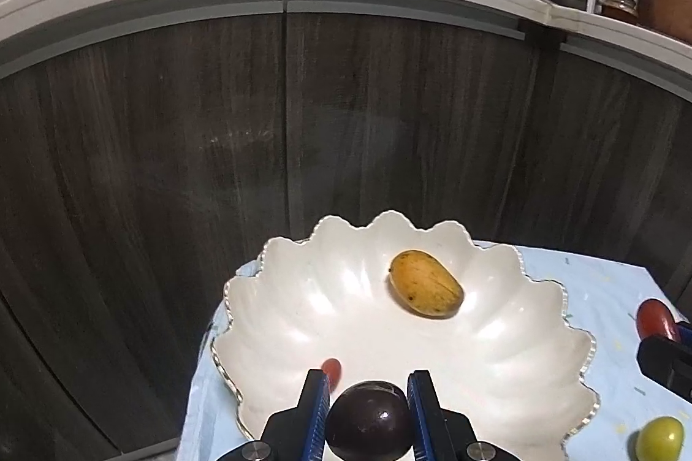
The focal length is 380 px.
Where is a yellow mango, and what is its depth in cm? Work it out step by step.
Position in the image: (425, 284)
Opposite edges: (394, 258), (452, 316)
Span in pixels = √((452 − 394)² + (316 − 258)²) = 82 px
Physical span ≈ 7.6 cm
Distance = focal length × physical span ÷ span in pixels = 380 × 7.6 ÷ 82 = 35.2 cm
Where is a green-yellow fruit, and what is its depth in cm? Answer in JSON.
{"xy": [659, 442], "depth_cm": 21.5}
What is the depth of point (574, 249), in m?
0.589
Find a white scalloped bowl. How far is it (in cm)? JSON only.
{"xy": [526, 358], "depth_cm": 30.3}
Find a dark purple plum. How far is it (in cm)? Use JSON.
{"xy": [369, 425], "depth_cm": 9.6}
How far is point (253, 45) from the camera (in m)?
0.315
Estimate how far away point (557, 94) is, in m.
0.512
